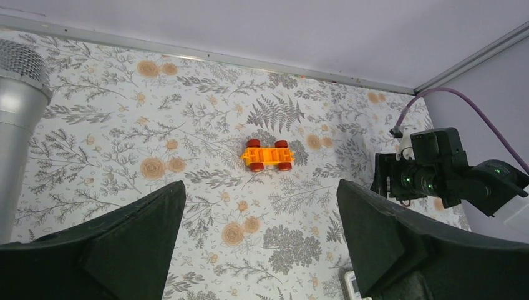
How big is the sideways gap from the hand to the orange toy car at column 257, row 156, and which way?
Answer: Something like 14 millimeters left.
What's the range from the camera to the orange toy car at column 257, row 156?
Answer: That's 536 millimeters.
